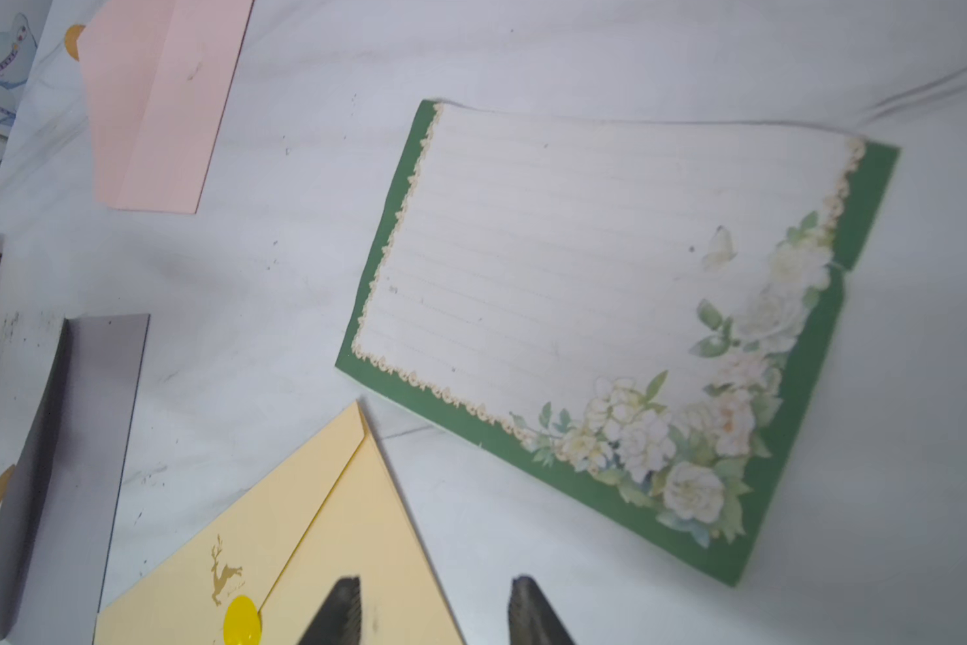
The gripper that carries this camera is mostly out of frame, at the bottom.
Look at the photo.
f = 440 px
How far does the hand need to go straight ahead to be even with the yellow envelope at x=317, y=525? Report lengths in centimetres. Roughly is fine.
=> 8 centimetres or so.
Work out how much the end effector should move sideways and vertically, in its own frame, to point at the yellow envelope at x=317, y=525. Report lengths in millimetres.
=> The gripper should go 53 millimetres to the left and 66 millimetres down.
